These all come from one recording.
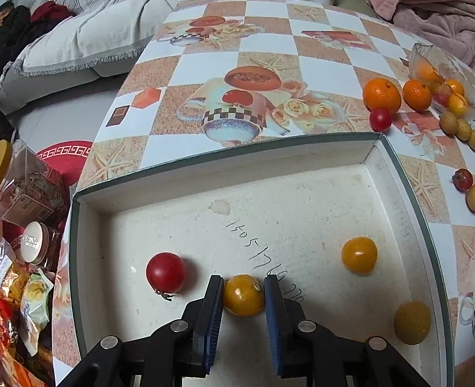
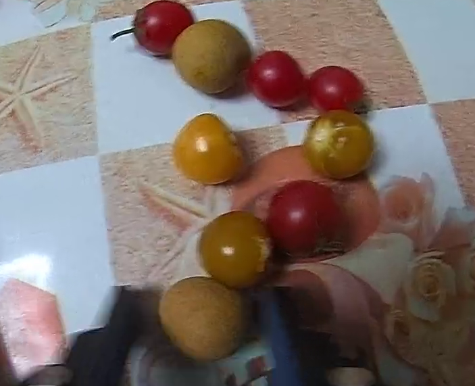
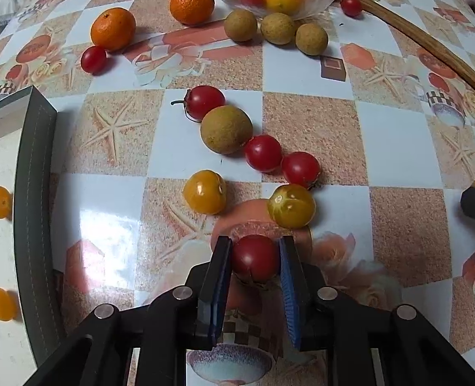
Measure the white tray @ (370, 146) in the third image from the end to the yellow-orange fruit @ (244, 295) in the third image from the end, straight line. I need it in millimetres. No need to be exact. 130 millimeters
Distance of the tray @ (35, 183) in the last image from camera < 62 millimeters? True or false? false
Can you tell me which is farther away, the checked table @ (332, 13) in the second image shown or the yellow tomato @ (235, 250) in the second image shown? the checked table
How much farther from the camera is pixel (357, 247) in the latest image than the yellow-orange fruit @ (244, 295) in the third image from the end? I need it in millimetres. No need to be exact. 29 millimeters
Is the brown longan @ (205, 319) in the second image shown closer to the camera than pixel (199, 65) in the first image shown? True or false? true
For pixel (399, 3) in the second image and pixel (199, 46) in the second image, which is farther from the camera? pixel (399, 3) in the second image
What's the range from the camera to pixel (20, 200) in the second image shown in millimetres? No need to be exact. 132 millimeters
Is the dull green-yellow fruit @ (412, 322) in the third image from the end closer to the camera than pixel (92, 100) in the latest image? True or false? true
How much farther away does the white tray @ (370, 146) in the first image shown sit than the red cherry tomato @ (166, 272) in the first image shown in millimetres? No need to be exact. 34 millimeters
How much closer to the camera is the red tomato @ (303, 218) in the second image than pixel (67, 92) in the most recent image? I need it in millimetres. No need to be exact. 45 millimeters
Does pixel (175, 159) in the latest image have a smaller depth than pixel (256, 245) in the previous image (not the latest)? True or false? false
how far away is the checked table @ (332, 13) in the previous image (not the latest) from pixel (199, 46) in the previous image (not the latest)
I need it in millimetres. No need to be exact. 74 millimeters
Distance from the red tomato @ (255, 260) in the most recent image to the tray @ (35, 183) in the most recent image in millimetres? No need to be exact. 138 millimeters
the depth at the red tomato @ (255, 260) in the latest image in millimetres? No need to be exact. 110 millimeters
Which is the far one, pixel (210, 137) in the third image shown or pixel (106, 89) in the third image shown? pixel (106, 89) in the third image shown
